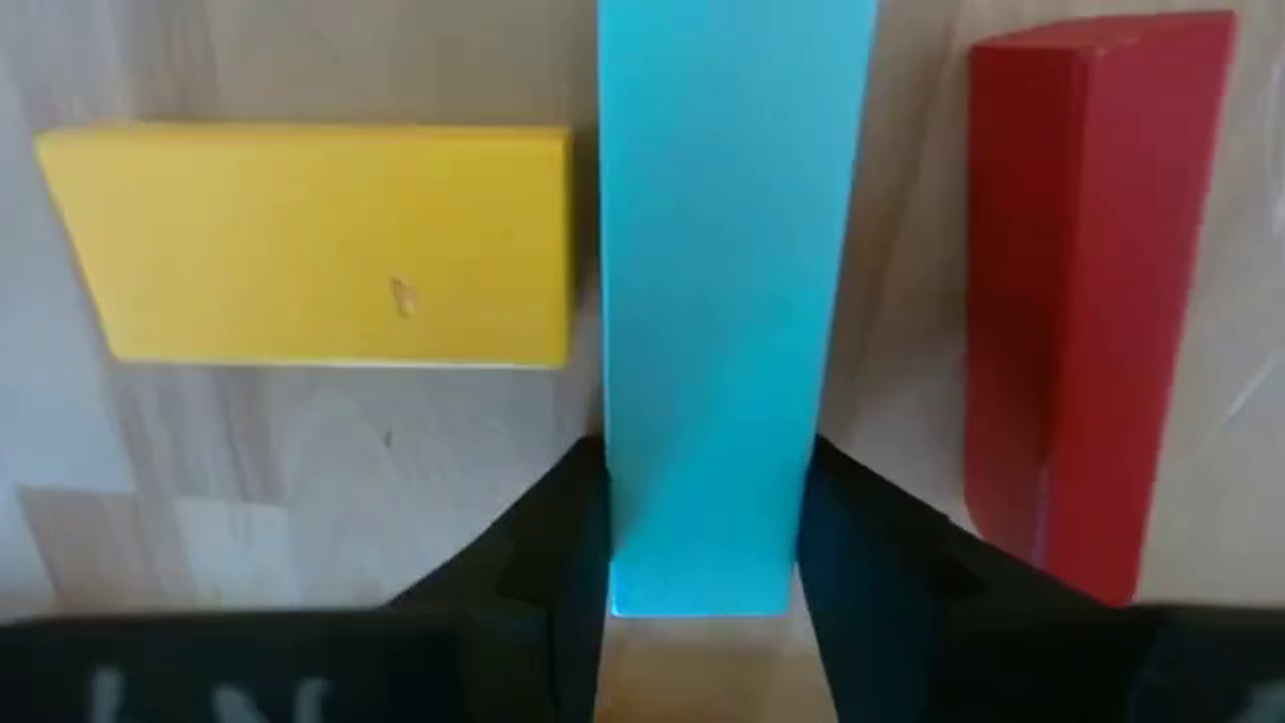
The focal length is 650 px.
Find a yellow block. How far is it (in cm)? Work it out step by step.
Location: (288, 244)
Endpoints: (74, 242), (570, 248)
Apparent span = sqrt((570 - 74)^2 + (248 - 242)^2) = 496 px
True span: about 5.8 cm
Depth = focal length * true span / apparent span = 650 * 5.8 / 496 = 7.6 cm
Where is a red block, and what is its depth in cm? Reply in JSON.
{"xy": [1095, 89], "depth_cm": 6.4}
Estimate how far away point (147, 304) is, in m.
0.078
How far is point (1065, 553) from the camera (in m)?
0.086
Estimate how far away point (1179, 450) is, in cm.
10.6
